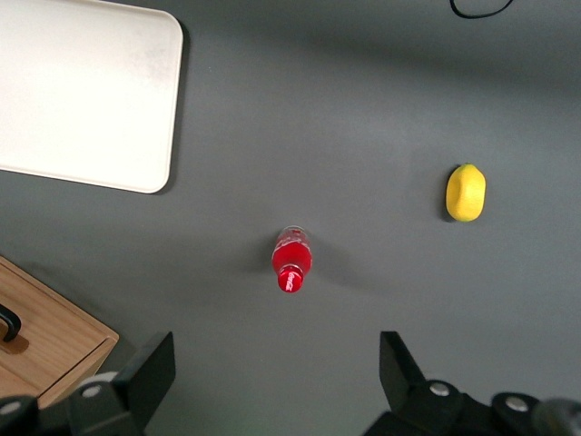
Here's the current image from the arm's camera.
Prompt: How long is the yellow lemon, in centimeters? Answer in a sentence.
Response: Measured end to end, the yellow lemon is approximately 8.7 centimeters.

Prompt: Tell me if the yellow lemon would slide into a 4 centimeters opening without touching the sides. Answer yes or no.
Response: no

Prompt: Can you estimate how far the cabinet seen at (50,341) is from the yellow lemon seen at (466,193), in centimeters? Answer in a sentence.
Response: distance from the yellow lemon to the cabinet is roughly 63.8 centimeters

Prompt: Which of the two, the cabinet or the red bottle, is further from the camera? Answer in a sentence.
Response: In this photo, of the cabinet and the red bottle, the more distant one is the cabinet.

